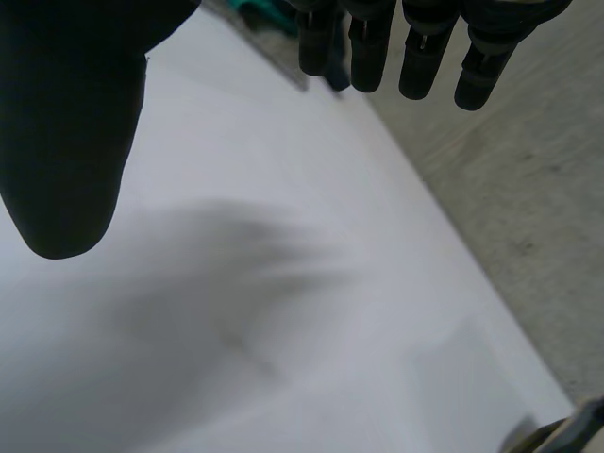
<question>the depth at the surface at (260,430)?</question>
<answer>173 mm</answer>
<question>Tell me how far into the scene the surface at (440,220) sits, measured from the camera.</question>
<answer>590 mm</answer>
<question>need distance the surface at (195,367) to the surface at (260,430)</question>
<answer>43 mm</answer>
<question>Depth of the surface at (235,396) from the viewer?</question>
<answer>175 mm</answer>
